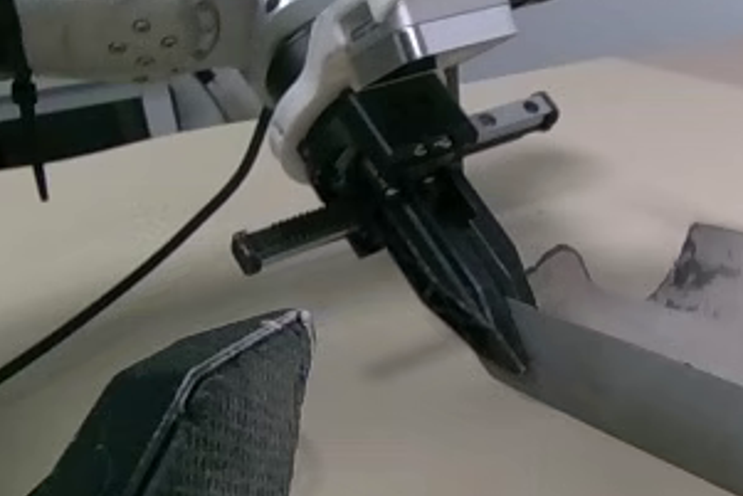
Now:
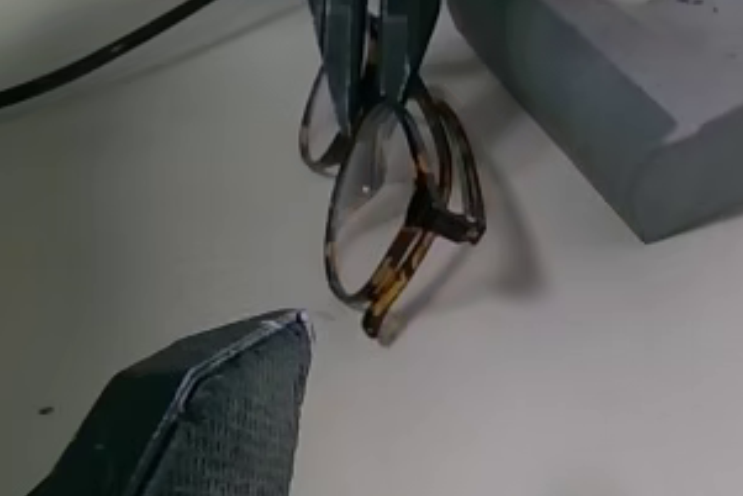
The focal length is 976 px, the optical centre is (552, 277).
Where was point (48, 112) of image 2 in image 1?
out of view
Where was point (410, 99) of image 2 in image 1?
hidden
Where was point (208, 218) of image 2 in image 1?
out of view
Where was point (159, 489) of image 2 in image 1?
on the gripper
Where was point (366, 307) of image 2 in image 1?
out of view
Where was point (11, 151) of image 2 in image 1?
out of view
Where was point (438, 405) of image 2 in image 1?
out of view
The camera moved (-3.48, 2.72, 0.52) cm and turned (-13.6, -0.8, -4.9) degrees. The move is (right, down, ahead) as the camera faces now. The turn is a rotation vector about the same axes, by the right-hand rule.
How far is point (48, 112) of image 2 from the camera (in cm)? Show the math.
Match in image 1: out of view, so can't triangulate
Depth by eye ≈ 30.6 cm
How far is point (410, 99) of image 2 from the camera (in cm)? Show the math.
Match in image 1: hidden, so can't triangulate
Depth by eye ≈ 25.2 cm
